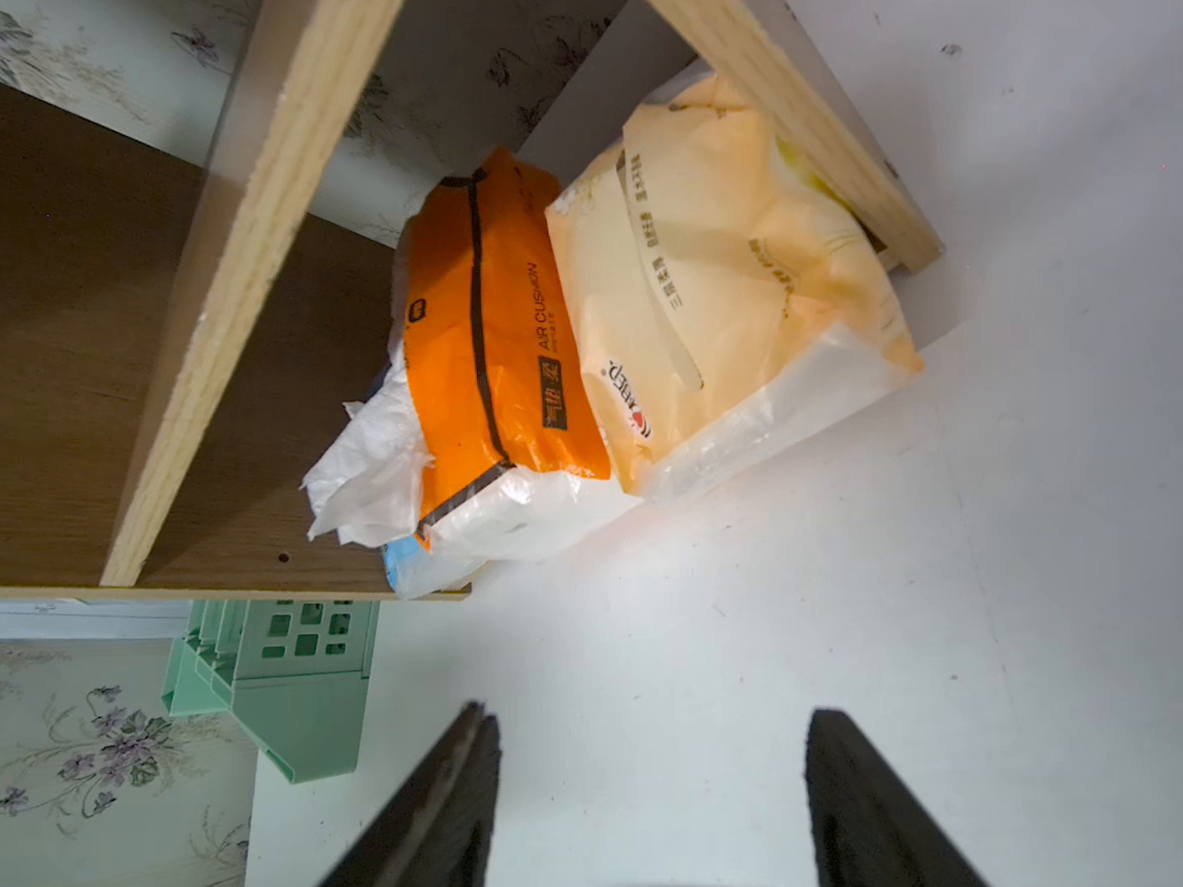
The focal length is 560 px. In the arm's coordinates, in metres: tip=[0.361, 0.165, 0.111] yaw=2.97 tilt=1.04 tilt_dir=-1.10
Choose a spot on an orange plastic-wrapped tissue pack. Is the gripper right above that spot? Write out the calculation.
Orange plastic-wrapped tissue pack: at (502, 339)
Where the gripper would land: (899, 684)
Error right in the image ~ -0.087 m
Error up in the image ~ 0.103 m
Image right, in the arm's axes = (cos(yaw), sin(yaw)) = (cos(2.97), sin(2.97)) = (-0.985, 0.171)
Image up, in the arm's axes = (-sin(yaw), cos(yaw)) = (-0.171, -0.985)
Move = error right * image right + error up * image up = -0.087 * (-0.985, 0.171) + 0.103 * (-0.171, -0.985) = (0.068, -0.116) m
New position = tip + move = (0.361, 0.165) + (0.068, -0.116) = (0.429, 0.049) m
Distance to move = sqrt(0.068**2 + (-0.116)**2) = 0.134 m
Lined up (within 0.02 m)? 0.134 >= 0.02, so no
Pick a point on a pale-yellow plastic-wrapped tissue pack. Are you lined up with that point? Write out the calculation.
Pale-yellow plastic-wrapped tissue pack: at (727, 285)
Where the gripper would land: (899, 684)
Error right in the image ~ -0.006 m
Error up in the image ~ 0.098 m
Image right, in the arm's axes = (cos(yaw), sin(yaw)) = (cos(2.97), sin(2.97)) = (-0.985, 0.171)
Image up, in the arm's axes = (-sin(yaw), cos(yaw)) = (-0.171, -0.985)
Move = error right * image right + error up * image up = -0.006 * (-0.985, 0.171) + 0.098 * (-0.171, -0.985) = (-0.011, -0.098) m
New position = tip + move = (0.361, 0.165) + (-0.011, -0.098) = (0.350, 0.067) m
Distance to move = sqrt((-0.011)**2 + (-0.098)**2) = 0.099 m
Lined up (within 0.02 m)? 0.099 >= 0.02, so no
